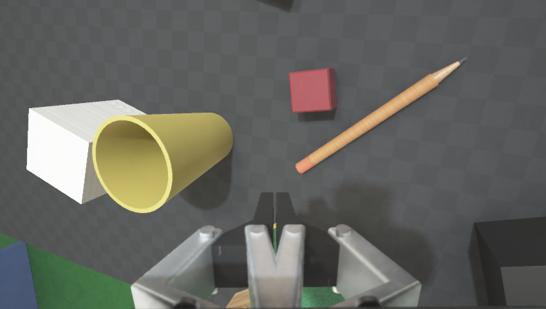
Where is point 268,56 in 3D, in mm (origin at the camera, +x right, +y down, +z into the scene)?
(-4, -82, 247)

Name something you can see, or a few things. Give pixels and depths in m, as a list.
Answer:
- cup [143,161]: 0.240 m
- block [514,261]: 0.173 m
- cube [313,90]: 0.212 m
- pen [377,116]: 0.219 m

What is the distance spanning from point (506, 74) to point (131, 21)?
314mm

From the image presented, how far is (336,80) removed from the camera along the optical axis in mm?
233

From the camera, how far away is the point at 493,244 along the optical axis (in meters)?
0.192

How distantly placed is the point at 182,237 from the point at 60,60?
0.242 meters

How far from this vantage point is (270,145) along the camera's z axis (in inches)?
10.49

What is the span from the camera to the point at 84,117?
0.255 meters

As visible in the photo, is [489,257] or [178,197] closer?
[489,257]

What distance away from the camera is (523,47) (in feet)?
0.617

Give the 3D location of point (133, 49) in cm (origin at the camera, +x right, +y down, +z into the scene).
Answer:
(-13.8, -10.4, 29.3)

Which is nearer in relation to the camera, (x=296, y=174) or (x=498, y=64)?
(x=498, y=64)

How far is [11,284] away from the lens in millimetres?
1640

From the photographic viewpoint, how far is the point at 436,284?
0.245 m

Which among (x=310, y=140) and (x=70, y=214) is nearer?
(x=310, y=140)

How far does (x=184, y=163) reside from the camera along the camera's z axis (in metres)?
0.198

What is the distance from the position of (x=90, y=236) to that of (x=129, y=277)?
0.075m

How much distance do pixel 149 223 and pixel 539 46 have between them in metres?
0.381
